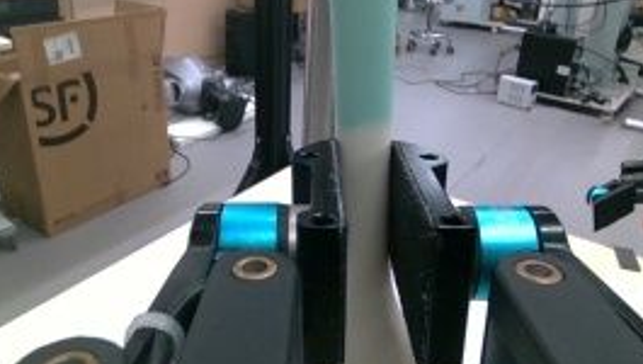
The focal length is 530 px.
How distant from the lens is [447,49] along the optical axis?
4.14m

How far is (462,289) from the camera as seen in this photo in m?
0.08

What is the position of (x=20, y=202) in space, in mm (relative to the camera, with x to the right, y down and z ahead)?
(-985, 67, 1704)

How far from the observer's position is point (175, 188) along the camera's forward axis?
2.02m

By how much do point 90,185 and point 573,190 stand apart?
1.84 meters

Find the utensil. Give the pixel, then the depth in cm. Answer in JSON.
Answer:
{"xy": [357, 18], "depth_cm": 8.8}

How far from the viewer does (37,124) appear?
1529mm

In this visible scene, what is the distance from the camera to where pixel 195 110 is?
2585 mm

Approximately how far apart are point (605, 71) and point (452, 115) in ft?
3.50

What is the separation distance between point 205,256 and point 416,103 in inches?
120.92

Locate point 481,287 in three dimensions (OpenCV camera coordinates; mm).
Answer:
(24, 16, 81)

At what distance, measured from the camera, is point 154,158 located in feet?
6.40

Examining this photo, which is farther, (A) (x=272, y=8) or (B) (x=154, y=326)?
(A) (x=272, y=8)

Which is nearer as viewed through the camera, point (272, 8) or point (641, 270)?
point (641, 270)

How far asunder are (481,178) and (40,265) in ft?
5.43

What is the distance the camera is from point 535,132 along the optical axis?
8.895 feet

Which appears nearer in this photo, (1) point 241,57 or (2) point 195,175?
(2) point 195,175

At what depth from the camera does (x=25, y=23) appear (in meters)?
2.38
